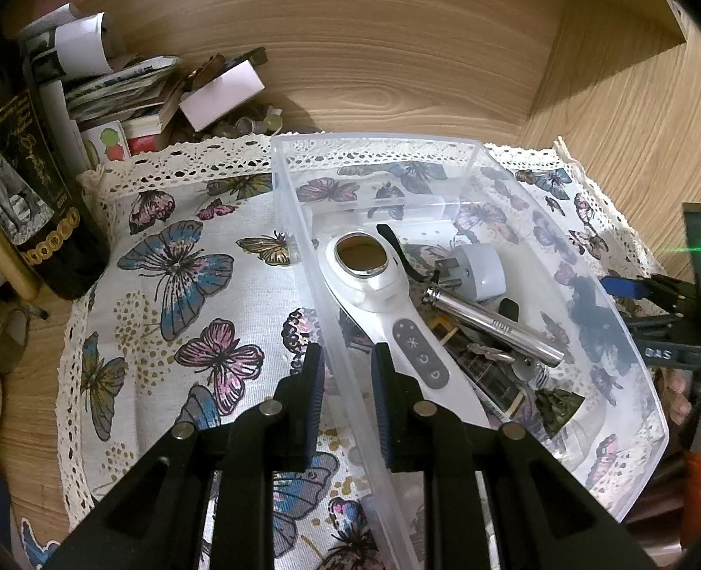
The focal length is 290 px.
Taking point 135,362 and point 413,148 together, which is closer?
point 135,362

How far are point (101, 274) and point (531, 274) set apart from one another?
1.175 feet

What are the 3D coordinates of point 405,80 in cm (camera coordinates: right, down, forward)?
(6.9, -25.6, 29.7)

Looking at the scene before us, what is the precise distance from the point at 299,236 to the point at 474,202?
0.585 ft

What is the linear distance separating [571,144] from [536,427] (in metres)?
0.411

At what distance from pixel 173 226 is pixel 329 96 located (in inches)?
9.08

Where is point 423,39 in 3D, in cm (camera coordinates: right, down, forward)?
(8.9, -29.6, 25.1)

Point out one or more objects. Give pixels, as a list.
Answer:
- clear bin (302, 219)

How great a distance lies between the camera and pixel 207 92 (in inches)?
7.28

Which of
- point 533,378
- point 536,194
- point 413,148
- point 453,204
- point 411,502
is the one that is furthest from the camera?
point 536,194

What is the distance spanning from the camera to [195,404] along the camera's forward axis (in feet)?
0.424

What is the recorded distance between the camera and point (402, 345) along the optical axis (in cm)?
14.6

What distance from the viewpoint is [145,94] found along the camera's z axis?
0.465 ft

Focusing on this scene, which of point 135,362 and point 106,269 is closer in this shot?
point 135,362

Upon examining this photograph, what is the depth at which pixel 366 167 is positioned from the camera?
191 millimetres

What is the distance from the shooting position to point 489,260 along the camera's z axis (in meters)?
0.170

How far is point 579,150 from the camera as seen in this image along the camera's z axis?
30.2 cm

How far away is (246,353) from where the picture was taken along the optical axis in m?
0.151
